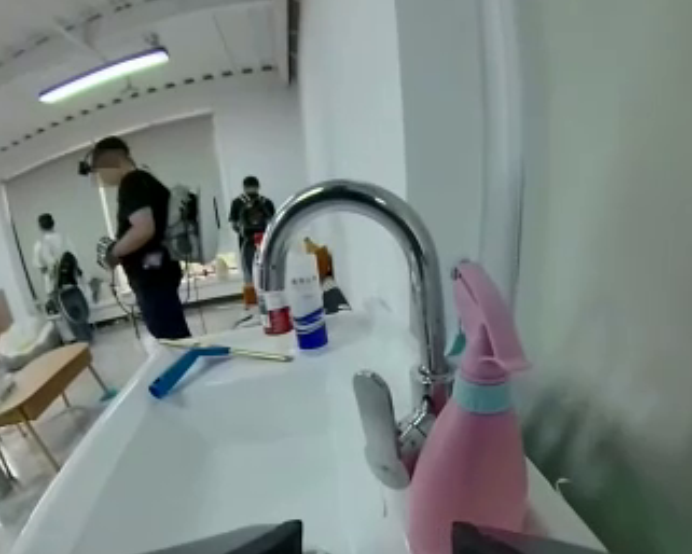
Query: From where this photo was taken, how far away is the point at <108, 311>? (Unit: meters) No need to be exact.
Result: ~3.96 meters.
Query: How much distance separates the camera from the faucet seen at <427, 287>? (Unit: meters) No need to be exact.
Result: ~0.24 meters.
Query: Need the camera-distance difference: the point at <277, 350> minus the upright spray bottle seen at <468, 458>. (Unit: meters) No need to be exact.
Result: ~0.46 meters.
